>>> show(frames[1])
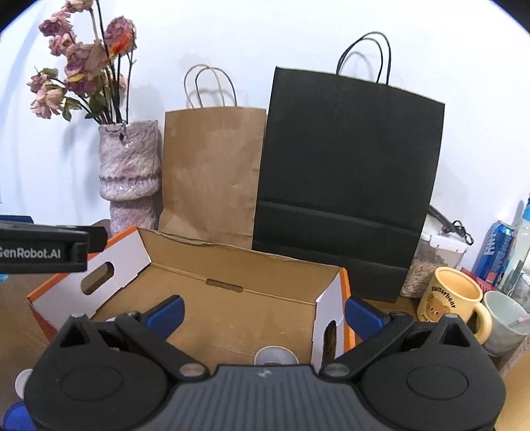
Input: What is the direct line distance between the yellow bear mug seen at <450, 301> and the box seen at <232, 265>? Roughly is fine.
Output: ~326 mm
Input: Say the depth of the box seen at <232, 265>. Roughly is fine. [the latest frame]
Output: 353 mm, roughly.
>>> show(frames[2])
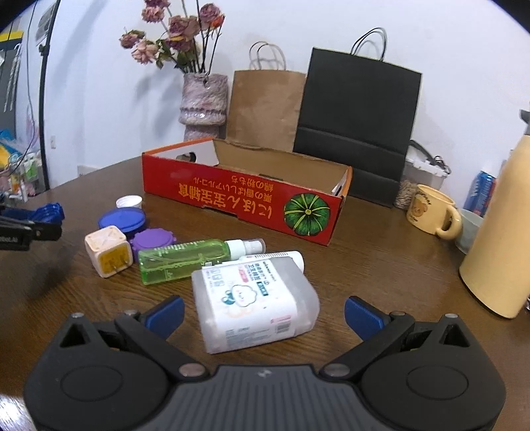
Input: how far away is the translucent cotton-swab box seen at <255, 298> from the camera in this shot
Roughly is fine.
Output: Maybe 162 mm.
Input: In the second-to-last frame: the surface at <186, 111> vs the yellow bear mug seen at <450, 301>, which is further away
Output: The surface at <186, 111> sits farther back.
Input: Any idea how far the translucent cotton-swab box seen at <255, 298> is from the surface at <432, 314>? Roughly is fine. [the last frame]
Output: Looks like 210 mm.
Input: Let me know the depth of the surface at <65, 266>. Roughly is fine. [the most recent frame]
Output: Somewhere near 205 mm.
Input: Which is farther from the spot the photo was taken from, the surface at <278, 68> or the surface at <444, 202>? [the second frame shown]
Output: The surface at <278, 68> is further.
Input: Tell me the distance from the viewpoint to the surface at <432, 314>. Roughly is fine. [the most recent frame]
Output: It's roughly 224 mm from the lens.
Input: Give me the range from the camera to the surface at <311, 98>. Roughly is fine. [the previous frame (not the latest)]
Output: Around 289 mm.
